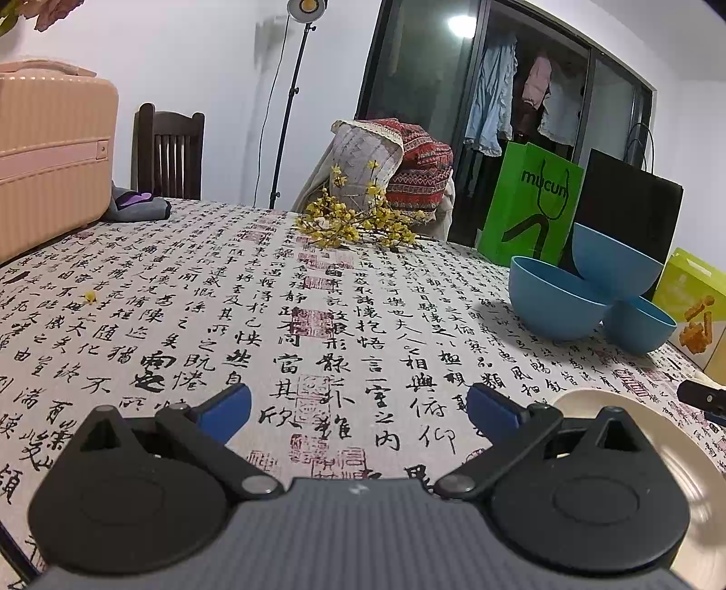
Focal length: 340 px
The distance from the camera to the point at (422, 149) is 109.8 cm.
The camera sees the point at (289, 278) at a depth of 37.8 cm.
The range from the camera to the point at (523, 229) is 64.4 cm.
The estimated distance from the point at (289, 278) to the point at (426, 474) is 26.8 cm.
